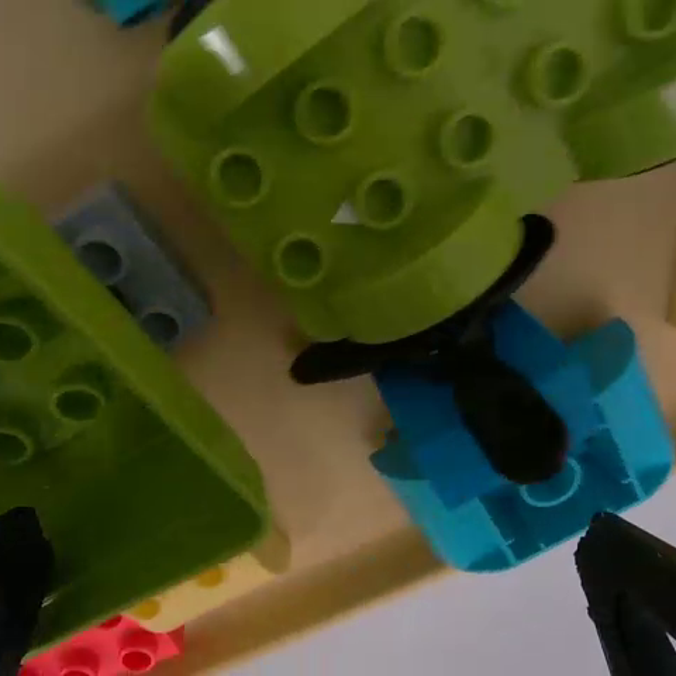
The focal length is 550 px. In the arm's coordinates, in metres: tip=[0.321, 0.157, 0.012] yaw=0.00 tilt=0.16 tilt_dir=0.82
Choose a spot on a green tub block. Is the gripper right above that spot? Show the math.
Green tub block: pixel (144, 466)
Going straight down, the gripper lands at: (294, 440)
Offset right in the picture ≈ -0.030 m
Offset up in the picture ≈ 0.007 m (measured in the arm's xy plane; from this camera angle, the point appears below the landing spot)
Picture right, in the arm's axes = (cos(yaw), sin(yaw)) = (cos(0.00), sin(0.00)) = (1.000, 0.000)
Picture up, in the arm's axes = (-sin(yaw), cos(yaw)) = (0.000, 1.000)
Move = offset right × picture right + offset up × picture up = -0.030 × (1.000, 0.000) + 0.007 × (0.000, 1.000) = (-0.030, 0.007) m
Target = tip + move = (0.321, 0.157) + (-0.030, 0.007) = (0.291, 0.164) m
Distance to move = √((-0.030)² + 0.007²) = 0.031 m
Lined up (within 0.02 m)? 0.031 ≥ 0.02, so no
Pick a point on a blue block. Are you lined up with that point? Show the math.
Blue block: pixel (433, 440)
Going straight down, the gripper lands at: (294, 440)
Offset right in the picture ≈ 0.022 m
Offset up in the picture ≈ 0.017 m
Picture right, in the arm's axes = (cos(yaw), sin(yaw)) = (cos(0.00), sin(0.00)) = (1.000, 0.000)
Picture up, in the arm's axes = (-sin(yaw), cos(yaw)) = (0.000, 1.000)
Move = offset right × picture right + offset up × picture up = 0.022 × (1.000, 0.000) + 0.017 × (0.000, 1.000) = (0.022, 0.017) m
Target = tip + move = (0.321, 0.157) + (0.022, 0.017) = (0.343, 0.174) m
Distance to move = √(0.022² + 0.017²) = 0.028 m
Lined up (within 0.02 m)? 0.028 ≥ 0.02, so no
